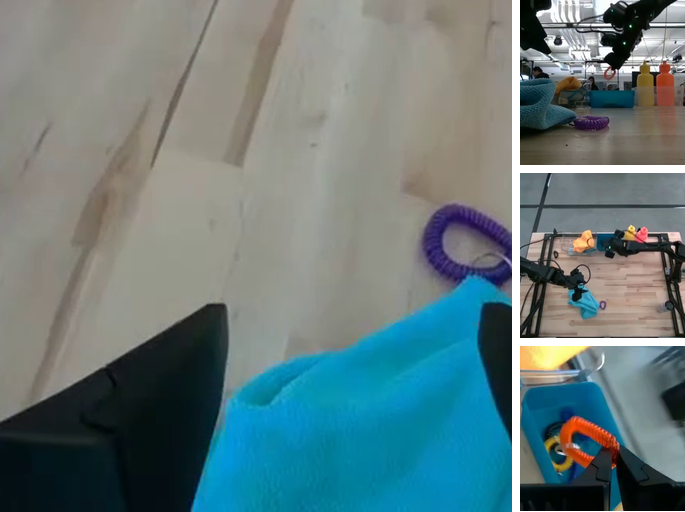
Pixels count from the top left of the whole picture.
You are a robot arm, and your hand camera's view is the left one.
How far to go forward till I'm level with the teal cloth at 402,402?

About 6.2 centimetres, forward only.

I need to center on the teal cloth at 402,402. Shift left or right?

Hmm, right.

